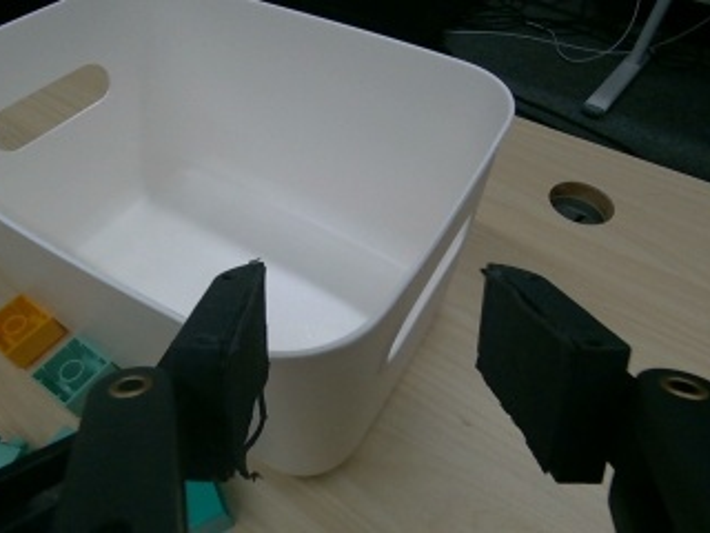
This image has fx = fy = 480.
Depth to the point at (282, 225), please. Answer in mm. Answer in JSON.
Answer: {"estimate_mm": 354}
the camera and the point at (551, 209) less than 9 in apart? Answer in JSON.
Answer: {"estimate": false}
